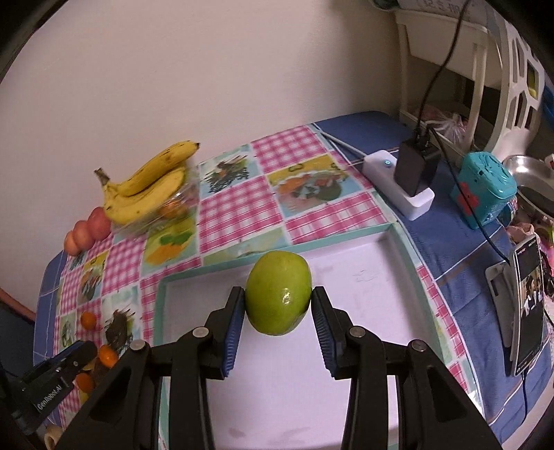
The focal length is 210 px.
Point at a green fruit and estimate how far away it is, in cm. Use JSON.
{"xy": [279, 280], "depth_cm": 10.7}
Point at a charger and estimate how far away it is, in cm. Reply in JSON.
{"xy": [418, 158], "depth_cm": 18.0}
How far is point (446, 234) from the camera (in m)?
0.209
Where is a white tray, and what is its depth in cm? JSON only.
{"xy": [279, 397], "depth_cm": 16.5}
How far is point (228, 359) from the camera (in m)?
0.070
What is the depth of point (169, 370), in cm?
6.1
